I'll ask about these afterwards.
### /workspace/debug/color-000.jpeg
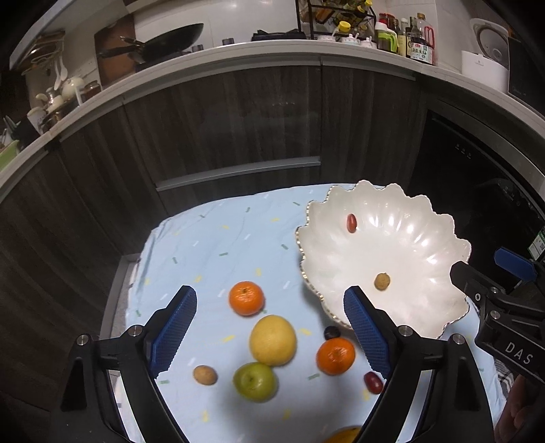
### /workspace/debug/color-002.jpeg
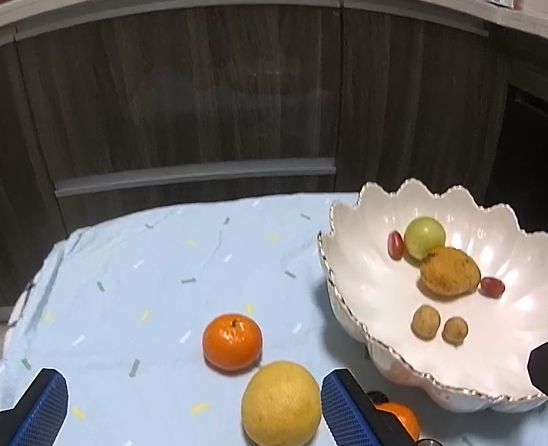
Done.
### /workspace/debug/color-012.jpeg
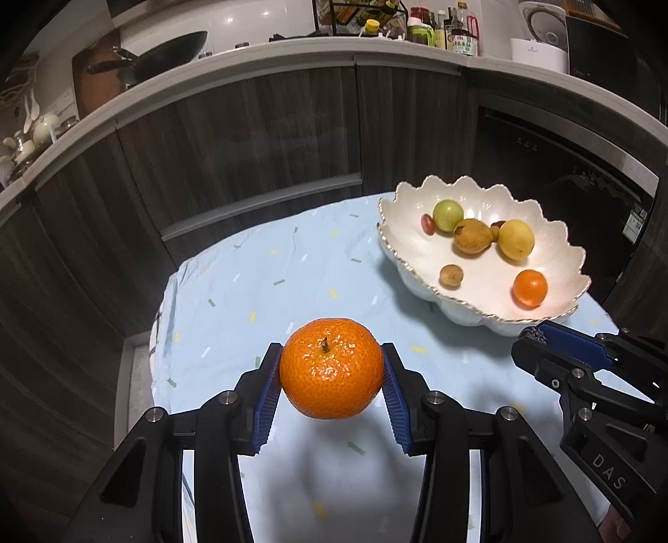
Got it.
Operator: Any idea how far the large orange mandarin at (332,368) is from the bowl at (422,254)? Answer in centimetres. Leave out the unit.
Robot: 27.1
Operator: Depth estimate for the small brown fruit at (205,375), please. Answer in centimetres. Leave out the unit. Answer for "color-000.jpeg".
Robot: 19.6
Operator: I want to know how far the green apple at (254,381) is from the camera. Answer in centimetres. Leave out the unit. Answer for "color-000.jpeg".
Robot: 17.6
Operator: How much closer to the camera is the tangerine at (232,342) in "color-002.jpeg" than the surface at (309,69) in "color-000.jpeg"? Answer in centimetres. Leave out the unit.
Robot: 18.6
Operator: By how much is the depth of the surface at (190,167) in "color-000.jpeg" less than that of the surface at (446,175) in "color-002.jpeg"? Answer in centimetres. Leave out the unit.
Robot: 20.2
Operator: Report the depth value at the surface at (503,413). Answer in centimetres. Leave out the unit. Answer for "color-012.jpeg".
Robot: 6.3
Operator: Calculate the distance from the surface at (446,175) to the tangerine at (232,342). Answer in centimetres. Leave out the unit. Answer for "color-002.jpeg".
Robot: 76.6
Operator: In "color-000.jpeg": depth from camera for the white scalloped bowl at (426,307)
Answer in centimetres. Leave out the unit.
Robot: 22.7
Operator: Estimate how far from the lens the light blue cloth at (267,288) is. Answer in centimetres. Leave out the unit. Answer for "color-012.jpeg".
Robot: 31.2
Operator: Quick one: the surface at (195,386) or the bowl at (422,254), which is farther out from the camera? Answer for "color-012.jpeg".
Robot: bowl at (422,254)
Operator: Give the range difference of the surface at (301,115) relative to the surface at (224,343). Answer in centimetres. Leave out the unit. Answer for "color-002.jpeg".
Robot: 44.6
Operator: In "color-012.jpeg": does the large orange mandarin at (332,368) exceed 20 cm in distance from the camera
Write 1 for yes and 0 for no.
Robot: 0
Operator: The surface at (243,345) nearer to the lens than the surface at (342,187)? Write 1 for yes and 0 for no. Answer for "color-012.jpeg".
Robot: 1
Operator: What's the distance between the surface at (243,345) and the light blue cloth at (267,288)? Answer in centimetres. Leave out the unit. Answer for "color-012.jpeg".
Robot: 8.4
